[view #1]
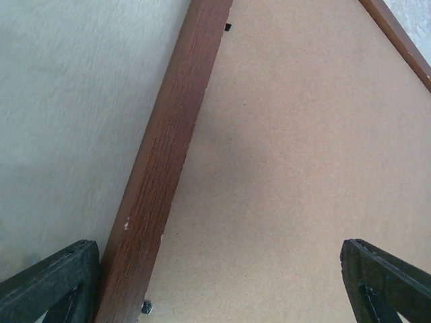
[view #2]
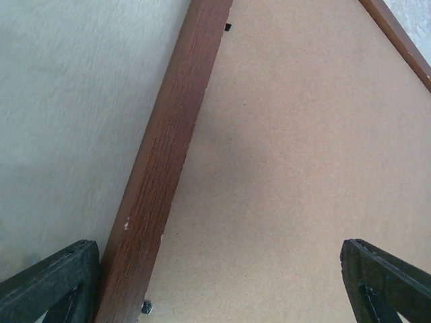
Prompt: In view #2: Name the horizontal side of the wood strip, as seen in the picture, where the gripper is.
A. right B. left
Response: A.

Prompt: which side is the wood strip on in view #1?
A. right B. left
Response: B.

